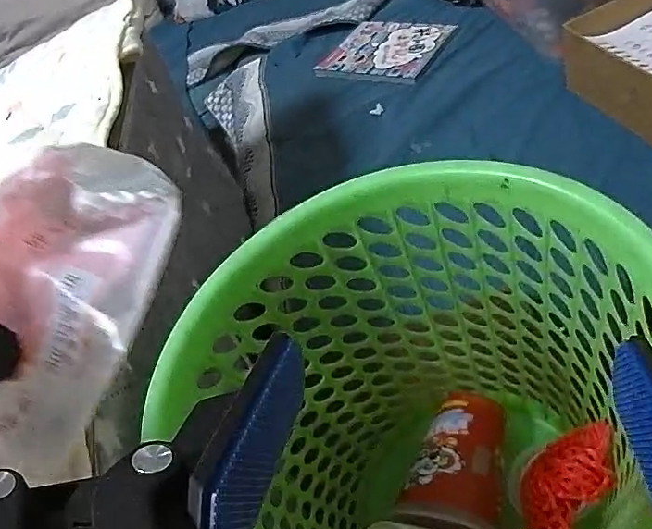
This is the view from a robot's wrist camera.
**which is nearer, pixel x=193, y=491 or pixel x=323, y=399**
pixel x=193, y=491

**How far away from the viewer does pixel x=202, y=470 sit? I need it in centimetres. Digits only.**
8.1

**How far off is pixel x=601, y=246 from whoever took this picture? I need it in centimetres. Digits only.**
26.4

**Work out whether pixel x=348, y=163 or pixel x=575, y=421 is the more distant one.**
pixel x=348, y=163

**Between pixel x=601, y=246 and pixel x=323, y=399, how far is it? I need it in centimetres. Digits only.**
21.6

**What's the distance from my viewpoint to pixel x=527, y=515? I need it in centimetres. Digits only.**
33.7

